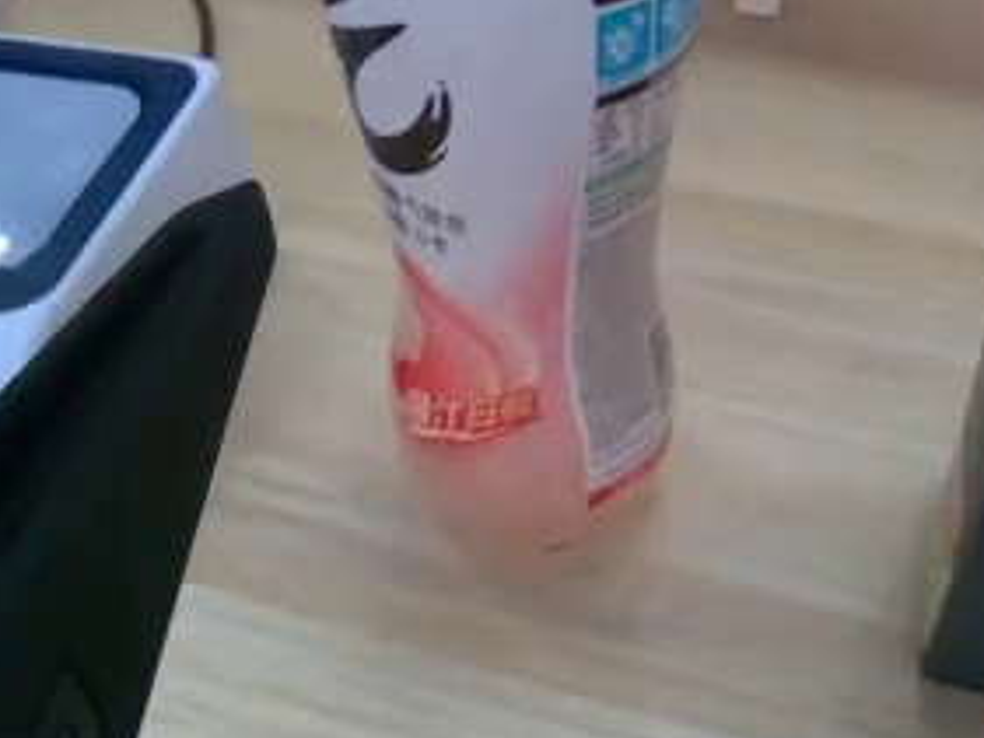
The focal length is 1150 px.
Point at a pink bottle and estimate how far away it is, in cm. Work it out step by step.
Pixel: (506, 124)
Edges: (348, 90), (677, 90)
Size in the image = 677 - 348 = 329 px
Physical size ≈ 5.6 cm
Distance from the camera = focal length × physical size / size in the image = 1150 × 5.6 / 329 = 19.6 cm
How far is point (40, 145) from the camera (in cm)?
30.4
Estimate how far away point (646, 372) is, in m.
0.251
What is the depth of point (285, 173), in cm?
40.3
